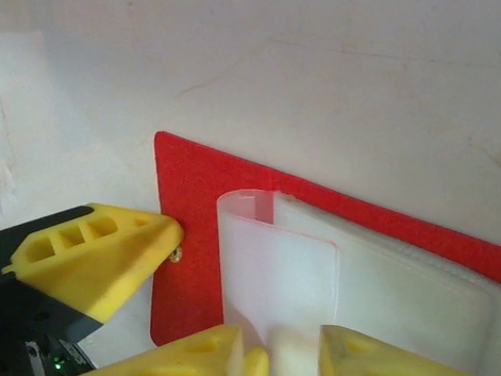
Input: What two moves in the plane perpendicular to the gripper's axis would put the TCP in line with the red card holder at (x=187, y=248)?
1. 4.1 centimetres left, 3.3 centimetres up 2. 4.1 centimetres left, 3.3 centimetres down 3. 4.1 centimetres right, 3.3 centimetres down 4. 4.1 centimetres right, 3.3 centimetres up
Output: 2
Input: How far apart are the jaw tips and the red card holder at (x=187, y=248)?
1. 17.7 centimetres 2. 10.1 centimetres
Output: 2
